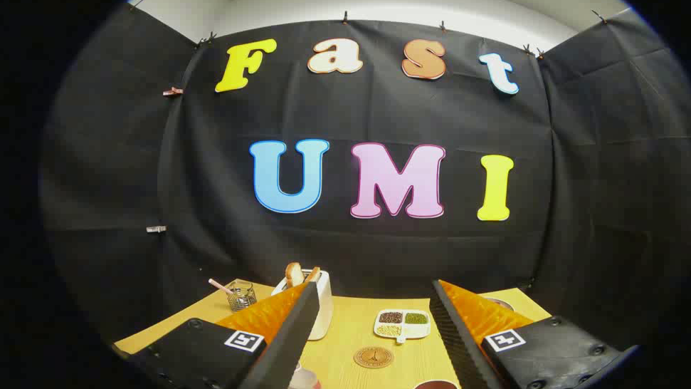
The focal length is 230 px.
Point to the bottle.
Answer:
[306,386]

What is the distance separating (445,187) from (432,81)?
51.1cm

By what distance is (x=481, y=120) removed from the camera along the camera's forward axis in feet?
2.623

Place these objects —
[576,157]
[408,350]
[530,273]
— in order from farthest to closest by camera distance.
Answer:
1. [530,273]
2. [576,157]
3. [408,350]

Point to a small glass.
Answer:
(241, 296)

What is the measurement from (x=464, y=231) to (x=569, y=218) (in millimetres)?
543

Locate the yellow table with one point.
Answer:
(352,322)

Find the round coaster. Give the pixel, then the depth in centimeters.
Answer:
(374, 357), 40.5 centimeters

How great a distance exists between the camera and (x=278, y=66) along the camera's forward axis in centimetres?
83.9

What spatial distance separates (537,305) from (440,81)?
3.472 feet

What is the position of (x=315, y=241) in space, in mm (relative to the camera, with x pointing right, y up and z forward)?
(-113, -194, 835)

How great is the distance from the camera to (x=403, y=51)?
814 millimetres

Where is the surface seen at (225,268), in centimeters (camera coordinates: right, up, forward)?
(-52.6, -36.0, 85.9)

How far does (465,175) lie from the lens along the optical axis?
805mm

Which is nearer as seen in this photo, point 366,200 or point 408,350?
point 408,350

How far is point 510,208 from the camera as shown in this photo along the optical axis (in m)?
0.796

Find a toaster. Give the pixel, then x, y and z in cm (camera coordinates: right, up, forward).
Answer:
(324, 304), at (-6.5, -33.3, 55.6)

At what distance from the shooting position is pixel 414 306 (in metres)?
0.664

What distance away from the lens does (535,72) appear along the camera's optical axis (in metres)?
0.774

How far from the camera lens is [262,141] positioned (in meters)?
0.842

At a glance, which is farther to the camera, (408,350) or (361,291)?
(361,291)

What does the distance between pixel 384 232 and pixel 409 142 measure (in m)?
0.392
